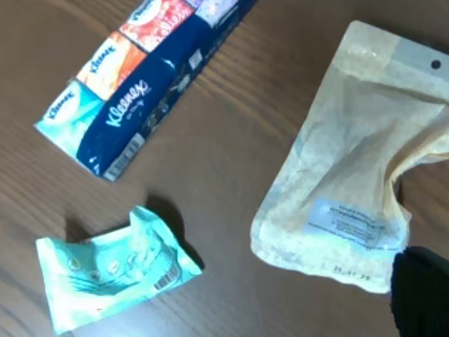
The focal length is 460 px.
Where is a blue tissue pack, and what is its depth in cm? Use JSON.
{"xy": [100, 124], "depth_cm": 37.5}
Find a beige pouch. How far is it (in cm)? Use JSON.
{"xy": [409, 110], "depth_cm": 37.4}
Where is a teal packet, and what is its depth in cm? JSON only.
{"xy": [108, 272], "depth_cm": 37.8}
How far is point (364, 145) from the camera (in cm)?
37.7
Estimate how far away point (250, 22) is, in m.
0.448
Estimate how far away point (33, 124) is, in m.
0.444
